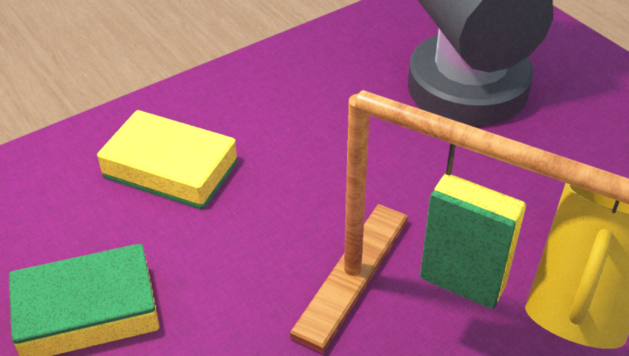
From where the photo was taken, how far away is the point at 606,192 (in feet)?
1.685

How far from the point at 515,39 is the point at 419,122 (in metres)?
0.284

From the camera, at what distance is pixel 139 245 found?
2.297 ft

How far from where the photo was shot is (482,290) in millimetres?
601

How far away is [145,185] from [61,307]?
162mm

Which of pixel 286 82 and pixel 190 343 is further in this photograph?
pixel 286 82

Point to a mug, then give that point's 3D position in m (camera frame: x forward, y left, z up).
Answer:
(568, 267), at (0.551, -0.167, -0.059)

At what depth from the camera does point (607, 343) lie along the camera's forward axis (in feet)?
1.821

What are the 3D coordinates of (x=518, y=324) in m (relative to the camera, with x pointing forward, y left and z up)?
(0.679, -0.165, -0.119)

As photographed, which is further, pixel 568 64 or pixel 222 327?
pixel 568 64

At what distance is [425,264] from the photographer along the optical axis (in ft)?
2.022

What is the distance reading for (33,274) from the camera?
679 millimetres

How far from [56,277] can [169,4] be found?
6.280 feet

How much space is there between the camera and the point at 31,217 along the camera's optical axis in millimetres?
766

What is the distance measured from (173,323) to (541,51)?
1.713ft

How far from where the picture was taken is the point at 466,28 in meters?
0.765

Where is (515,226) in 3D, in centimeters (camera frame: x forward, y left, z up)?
(55.6, -13.3, -3.2)

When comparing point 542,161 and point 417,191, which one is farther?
point 417,191
